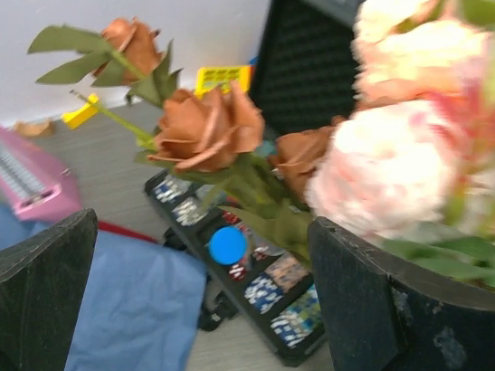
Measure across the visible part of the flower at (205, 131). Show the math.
Physical size ≈ 3.1 cm
Edges: (200, 99), (211, 171)
Size in pixels = √((211 − 200)² + (171 − 99)²) = 73 px
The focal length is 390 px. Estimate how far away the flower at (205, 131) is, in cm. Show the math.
Depth = focal length × physical size / size in pixels = 390 × 3.1 / 73 = 16.6 cm
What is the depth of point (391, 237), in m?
0.150
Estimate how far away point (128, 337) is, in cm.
53.7
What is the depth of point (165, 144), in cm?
16.8
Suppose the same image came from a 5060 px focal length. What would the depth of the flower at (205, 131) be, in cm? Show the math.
Depth = focal length × physical size / size in pixels = 5060 × 3.1 / 73 = 214.9 cm
